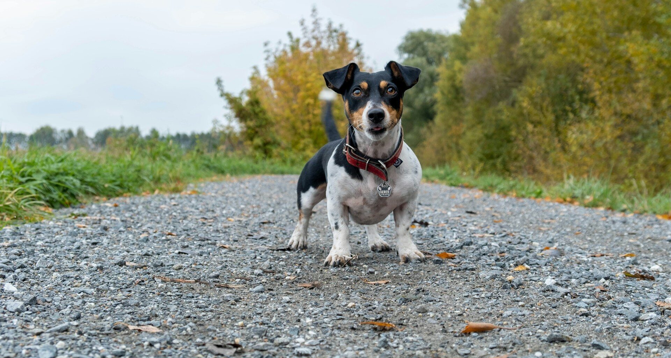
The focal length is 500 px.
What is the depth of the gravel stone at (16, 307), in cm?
244.3
